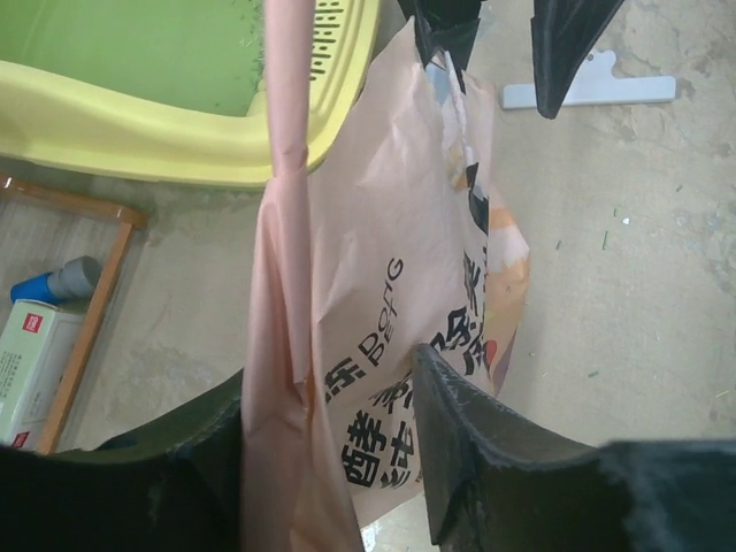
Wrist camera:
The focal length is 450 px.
When the bag at pixel [380, 253] and the litter box at pixel [138, 132] are compared by distance to the camera, the closer is the bag.
The estimated distance from the litter box at pixel [138, 132] to the bag at pixel [380, 253] is 9.7 inches.
The spot at pixel [135, 328] lies at a distance from the spot at pixel [535, 322] of about 13.2 inches.
